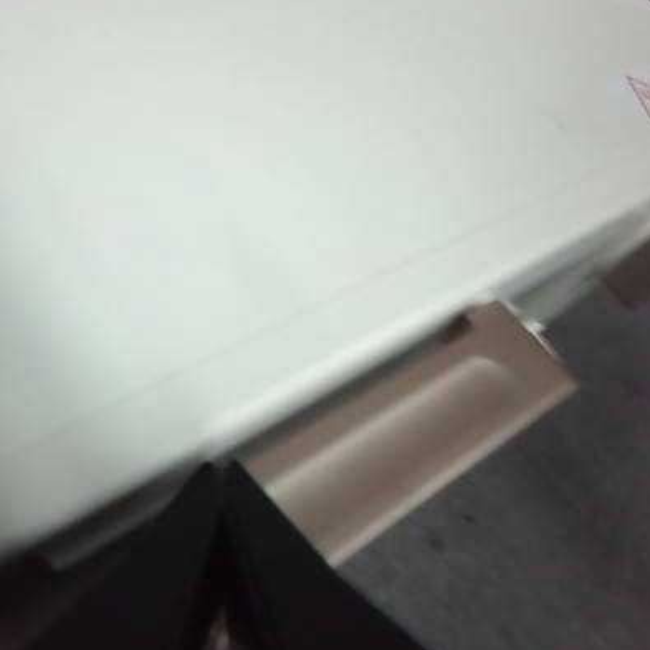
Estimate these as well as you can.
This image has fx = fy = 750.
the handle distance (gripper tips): 0.05 m
